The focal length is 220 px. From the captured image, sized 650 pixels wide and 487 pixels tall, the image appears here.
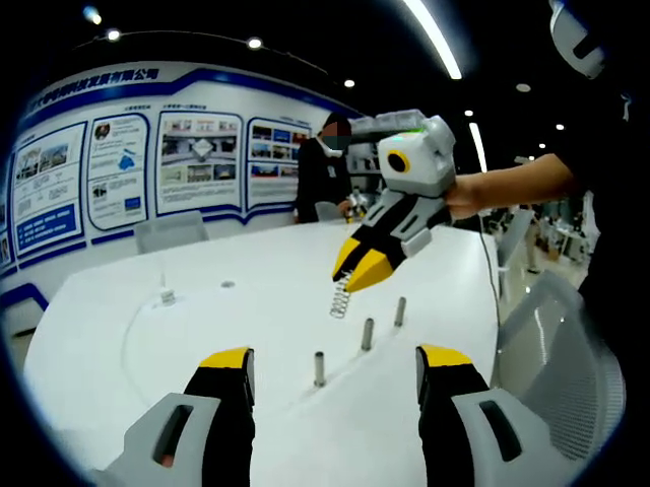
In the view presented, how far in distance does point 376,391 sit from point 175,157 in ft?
7.345

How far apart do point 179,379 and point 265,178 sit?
240.9cm

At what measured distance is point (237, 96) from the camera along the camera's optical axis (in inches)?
69.39

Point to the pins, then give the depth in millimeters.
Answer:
(318,367), 232 millimeters

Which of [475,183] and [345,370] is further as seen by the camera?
[345,370]

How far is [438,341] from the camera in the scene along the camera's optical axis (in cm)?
32.2

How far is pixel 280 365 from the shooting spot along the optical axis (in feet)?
0.902

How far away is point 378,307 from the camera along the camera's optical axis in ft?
1.452

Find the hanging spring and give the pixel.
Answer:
(339, 298)

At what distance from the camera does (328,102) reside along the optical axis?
9.072 feet

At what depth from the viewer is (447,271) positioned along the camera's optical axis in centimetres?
64.5

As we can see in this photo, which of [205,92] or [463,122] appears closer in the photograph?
[205,92]

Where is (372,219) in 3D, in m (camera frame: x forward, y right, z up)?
(0.237, 0.045, 0.032)

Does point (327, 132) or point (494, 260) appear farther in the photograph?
point (327, 132)

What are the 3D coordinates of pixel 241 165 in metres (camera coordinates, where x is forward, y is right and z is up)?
(2.059, -0.975, 0.892)

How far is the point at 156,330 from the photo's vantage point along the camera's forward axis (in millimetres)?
293

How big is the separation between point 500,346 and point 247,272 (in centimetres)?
67.1

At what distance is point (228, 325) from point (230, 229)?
2.035m

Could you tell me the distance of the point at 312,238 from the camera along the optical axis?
1.032 m
